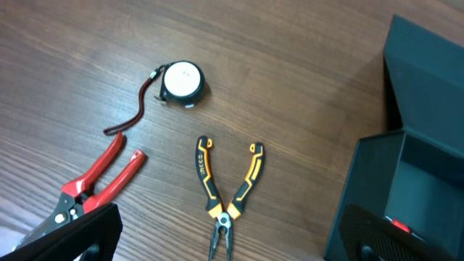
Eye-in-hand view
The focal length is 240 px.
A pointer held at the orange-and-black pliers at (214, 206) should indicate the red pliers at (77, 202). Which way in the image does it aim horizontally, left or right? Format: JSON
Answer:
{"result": "left"}
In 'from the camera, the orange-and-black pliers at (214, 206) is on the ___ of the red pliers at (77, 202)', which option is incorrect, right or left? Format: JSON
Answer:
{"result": "left"}
